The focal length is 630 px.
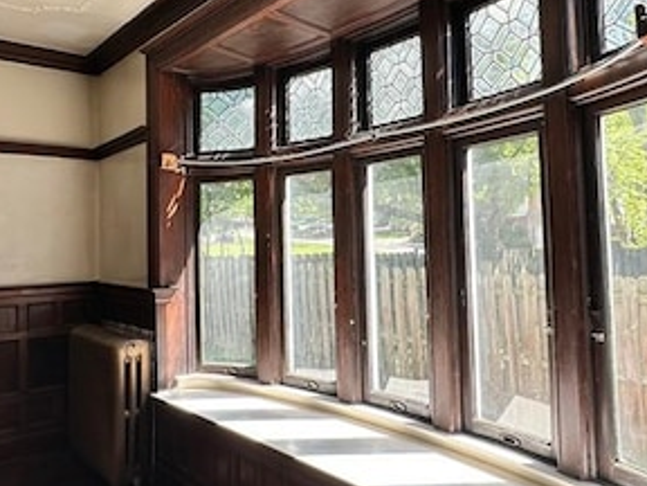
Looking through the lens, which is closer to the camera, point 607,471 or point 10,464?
point 607,471

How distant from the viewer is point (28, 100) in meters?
4.73

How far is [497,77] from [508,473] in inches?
63.3

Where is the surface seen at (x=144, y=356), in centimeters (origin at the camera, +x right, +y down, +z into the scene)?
(-110, 70, 409)

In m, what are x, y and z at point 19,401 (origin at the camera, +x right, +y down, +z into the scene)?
(-2.10, 1.09, 4.62)

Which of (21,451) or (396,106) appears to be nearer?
(396,106)

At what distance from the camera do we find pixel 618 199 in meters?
2.06

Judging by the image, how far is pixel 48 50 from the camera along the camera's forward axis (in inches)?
189

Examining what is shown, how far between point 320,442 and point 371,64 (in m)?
1.98

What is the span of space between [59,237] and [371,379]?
280 cm

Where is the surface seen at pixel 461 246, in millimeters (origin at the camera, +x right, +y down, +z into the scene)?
(625, 11, 2771)

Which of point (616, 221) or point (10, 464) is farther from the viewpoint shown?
point (10, 464)

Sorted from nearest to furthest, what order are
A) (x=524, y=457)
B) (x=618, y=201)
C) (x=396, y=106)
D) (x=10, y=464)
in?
(x=618, y=201)
(x=524, y=457)
(x=396, y=106)
(x=10, y=464)

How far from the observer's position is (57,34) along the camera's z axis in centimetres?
452

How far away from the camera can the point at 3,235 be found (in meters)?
4.62

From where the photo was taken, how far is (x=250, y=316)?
414cm

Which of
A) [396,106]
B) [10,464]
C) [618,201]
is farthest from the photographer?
[10,464]

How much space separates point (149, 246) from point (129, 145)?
2.65 ft

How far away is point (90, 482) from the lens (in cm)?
435

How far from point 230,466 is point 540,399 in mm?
1702

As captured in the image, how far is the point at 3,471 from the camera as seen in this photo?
451 cm

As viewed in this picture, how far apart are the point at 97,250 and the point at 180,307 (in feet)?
3.89

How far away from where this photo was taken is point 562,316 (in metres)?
2.20
